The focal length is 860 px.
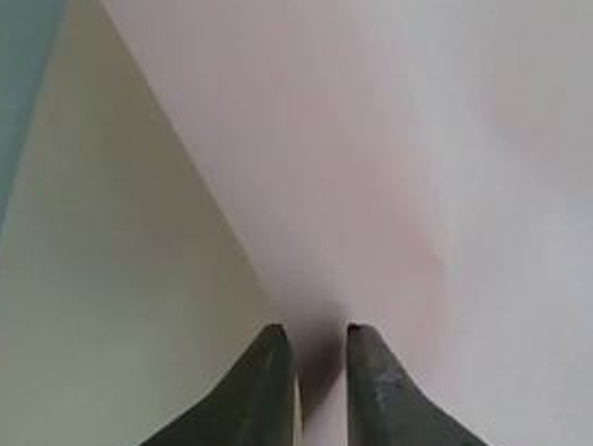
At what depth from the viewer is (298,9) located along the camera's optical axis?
181 mm

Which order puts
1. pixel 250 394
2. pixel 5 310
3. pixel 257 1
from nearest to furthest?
1. pixel 250 394
2. pixel 257 1
3. pixel 5 310

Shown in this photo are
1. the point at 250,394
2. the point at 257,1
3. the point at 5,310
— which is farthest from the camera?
the point at 5,310

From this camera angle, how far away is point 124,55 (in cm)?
18.4

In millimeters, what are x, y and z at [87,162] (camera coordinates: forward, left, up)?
(192, 46, 13)

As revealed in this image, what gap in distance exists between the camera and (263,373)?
0.376 feet

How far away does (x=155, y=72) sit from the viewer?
185 millimetres

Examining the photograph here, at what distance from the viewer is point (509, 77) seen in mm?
194

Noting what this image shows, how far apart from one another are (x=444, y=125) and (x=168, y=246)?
7.0 centimetres

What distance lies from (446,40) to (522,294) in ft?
0.229

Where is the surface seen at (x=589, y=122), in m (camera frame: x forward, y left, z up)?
(0.200, -0.070, 0.024)

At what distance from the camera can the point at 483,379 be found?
8.87 inches

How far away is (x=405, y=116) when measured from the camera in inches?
7.63

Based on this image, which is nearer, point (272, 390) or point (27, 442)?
point (272, 390)

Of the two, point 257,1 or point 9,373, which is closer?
point 257,1

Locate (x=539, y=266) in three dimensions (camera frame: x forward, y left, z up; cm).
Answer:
(21.4, -6.2, -1.1)

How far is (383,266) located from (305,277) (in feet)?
0.064

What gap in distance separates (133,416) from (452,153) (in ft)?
0.343

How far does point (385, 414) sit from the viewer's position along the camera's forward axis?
9.7 centimetres

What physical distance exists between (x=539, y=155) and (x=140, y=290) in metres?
0.101

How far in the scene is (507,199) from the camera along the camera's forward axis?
20.6 centimetres

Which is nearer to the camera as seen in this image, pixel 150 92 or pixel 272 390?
pixel 272 390

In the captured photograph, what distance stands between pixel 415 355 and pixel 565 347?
0.137ft
